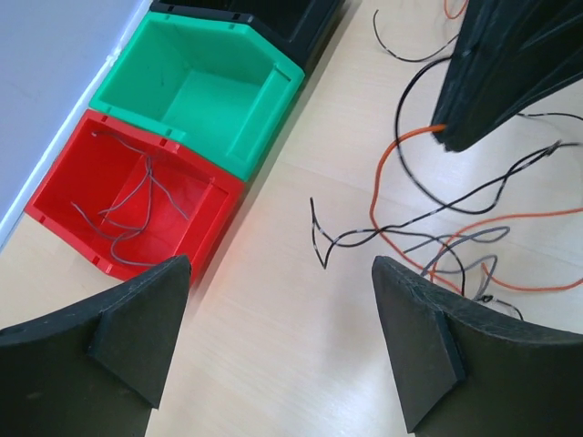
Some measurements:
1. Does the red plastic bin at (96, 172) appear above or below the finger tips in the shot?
Above
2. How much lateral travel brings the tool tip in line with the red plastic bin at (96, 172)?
Left 20 cm
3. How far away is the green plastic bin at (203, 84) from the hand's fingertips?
34 cm
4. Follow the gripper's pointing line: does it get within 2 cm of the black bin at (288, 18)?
Nope
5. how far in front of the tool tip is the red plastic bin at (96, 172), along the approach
20 cm
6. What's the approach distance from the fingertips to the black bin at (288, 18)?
35 cm
